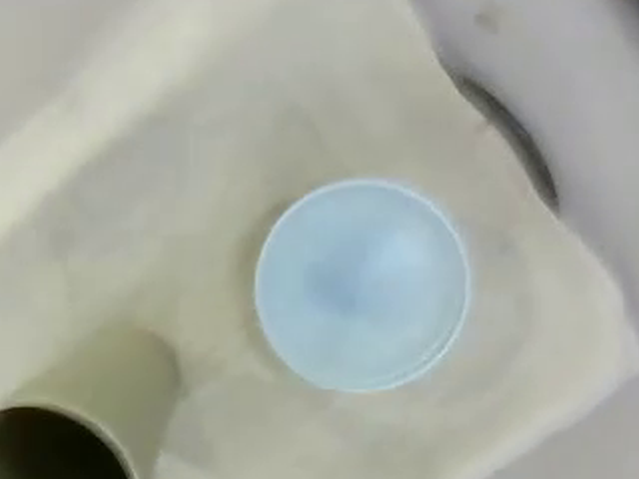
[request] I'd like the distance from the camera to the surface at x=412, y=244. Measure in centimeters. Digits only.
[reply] 37.9
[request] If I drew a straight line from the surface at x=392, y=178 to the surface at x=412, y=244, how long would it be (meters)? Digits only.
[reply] 0.052
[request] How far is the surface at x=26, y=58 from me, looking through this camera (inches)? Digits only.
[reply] 15.6
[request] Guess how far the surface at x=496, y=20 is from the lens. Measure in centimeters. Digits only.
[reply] 41.6
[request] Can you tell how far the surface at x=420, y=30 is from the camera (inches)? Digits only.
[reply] 16.2
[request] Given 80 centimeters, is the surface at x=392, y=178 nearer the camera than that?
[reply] Yes
